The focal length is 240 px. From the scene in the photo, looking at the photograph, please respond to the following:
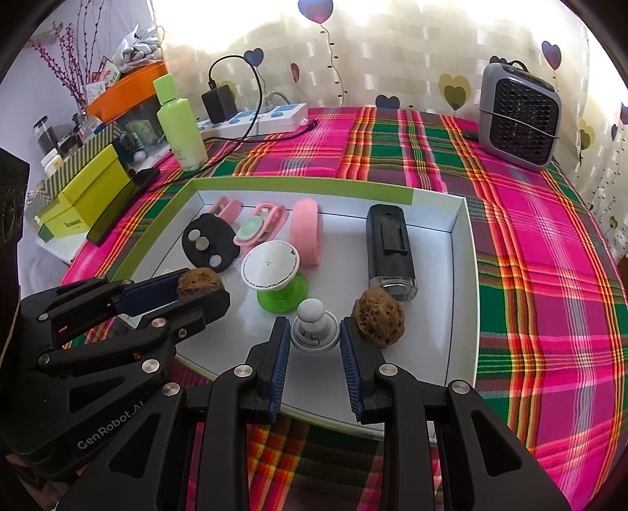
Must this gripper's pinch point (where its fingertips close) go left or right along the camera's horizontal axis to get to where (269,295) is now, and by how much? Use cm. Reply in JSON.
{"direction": "left", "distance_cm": 2.7}

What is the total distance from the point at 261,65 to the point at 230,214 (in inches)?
16.50

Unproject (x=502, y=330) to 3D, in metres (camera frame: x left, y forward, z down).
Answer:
(-0.120, 0.113, 0.042)

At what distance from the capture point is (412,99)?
345 millimetres

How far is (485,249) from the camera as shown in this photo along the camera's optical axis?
15.0 cm

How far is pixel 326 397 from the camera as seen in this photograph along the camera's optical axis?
0.11 m

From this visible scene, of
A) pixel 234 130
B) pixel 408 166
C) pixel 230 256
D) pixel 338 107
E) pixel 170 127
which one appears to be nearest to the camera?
pixel 230 256

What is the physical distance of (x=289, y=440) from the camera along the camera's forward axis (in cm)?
10.1

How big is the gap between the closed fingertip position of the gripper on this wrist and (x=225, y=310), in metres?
0.05

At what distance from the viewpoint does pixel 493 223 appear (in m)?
0.16

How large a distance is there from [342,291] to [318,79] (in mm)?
423

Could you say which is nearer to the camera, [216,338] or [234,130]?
[216,338]

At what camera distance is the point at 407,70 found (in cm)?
30.5

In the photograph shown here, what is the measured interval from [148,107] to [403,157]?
53.2 cm

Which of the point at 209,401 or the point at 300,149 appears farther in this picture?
the point at 300,149

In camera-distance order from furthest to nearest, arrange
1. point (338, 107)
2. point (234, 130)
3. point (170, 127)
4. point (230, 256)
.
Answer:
1. point (338, 107)
2. point (234, 130)
3. point (170, 127)
4. point (230, 256)

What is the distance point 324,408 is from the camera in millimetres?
109

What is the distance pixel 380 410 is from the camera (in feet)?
0.21

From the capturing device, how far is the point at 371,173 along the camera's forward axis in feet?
0.72

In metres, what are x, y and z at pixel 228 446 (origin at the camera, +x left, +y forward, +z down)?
(0.021, 0.045, 0.046)

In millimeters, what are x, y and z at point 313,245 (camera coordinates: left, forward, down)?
(-1, 150, -12)

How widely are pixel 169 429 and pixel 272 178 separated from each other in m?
0.17

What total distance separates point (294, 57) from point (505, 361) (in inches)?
20.93

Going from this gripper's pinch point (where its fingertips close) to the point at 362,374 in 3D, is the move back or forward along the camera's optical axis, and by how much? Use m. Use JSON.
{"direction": "back", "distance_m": 0.054}

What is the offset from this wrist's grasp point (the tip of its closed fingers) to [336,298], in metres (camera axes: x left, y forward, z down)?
(-0.014, 0.018, -0.015)

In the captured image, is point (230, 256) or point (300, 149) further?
point (300, 149)

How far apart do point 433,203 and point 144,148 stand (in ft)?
1.96
